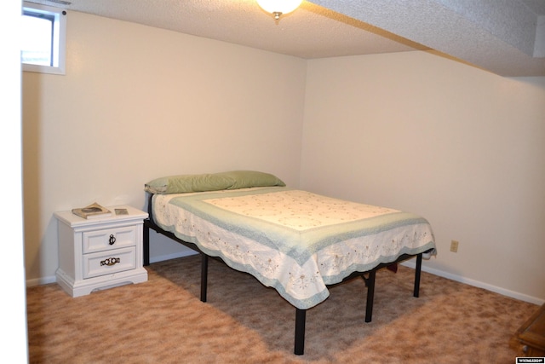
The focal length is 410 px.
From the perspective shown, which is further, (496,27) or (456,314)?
(456,314)

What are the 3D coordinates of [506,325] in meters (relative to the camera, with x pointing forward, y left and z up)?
(3.01, -1.70, -1.04)

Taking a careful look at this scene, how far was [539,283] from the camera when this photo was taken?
3.42 m

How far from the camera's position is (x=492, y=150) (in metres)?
3.61

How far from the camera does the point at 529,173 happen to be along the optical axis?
3.43 metres

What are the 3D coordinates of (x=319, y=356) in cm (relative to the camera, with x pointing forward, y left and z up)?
(248, -28, -104)

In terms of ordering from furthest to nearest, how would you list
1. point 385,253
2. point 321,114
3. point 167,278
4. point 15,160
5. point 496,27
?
point 321,114 → point 167,278 → point 385,253 → point 496,27 → point 15,160

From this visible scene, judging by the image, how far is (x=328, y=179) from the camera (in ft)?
16.1

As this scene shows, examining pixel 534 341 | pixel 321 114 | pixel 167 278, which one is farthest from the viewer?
pixel 321 114

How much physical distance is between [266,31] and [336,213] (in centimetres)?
171

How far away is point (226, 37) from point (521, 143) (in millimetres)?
2789

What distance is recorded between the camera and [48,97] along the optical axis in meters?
3.23

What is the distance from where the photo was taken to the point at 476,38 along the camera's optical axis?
225 cm

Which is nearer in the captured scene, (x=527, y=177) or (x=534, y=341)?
(x=534, y=341)

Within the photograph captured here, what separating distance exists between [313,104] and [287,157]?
2.34 feet

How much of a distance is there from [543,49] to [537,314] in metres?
1.94

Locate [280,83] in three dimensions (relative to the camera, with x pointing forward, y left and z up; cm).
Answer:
(482, -9, 114)

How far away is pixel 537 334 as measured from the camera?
1.31m

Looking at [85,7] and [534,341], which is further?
[85,7]

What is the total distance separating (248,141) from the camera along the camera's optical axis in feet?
15.2

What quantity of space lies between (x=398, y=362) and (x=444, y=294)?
131 centimetres

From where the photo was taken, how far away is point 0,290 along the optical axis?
600 millimetres

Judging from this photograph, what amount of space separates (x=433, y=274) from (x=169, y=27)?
338 centimetres
